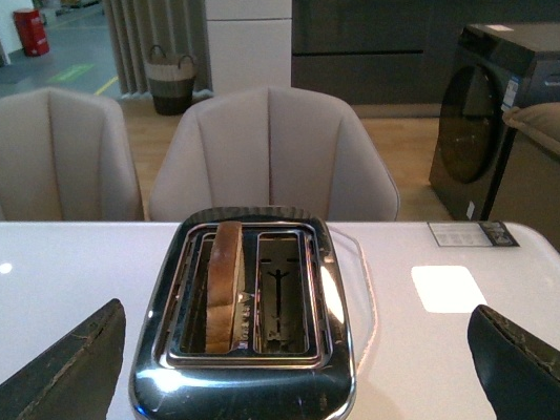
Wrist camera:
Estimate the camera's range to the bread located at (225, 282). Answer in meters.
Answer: 0.293 meters or so.
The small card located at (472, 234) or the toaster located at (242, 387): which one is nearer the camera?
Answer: The toaster, it seems.
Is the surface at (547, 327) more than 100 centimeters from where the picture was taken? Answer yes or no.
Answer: No.
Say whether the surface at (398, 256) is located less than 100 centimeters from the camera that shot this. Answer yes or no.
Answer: Yes.
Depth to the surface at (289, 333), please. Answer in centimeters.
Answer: Roughly 46.4 centimeters.
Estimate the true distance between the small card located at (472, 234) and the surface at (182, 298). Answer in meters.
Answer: Just about 0.578 meters.
